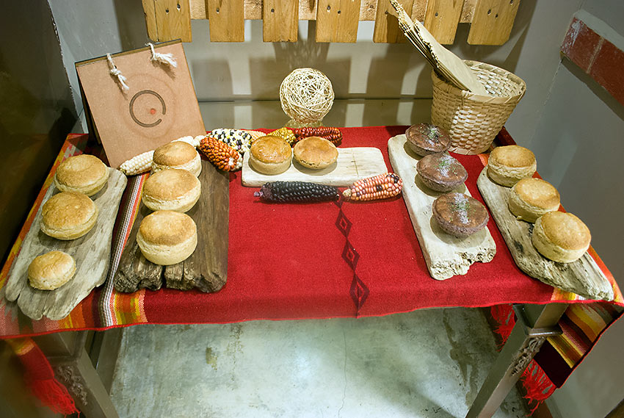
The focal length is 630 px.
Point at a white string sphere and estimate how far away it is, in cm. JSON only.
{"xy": [306, 95], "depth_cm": 158.7}
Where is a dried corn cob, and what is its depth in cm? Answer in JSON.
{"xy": [296, 192], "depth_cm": 145.7}
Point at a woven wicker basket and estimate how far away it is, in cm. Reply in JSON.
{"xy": [476, 108], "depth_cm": 152.3}
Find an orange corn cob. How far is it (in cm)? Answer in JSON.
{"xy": [374, 187], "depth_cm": 147.7}
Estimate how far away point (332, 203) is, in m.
1.49
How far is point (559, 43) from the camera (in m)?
1.84
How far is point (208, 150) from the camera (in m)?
1.50
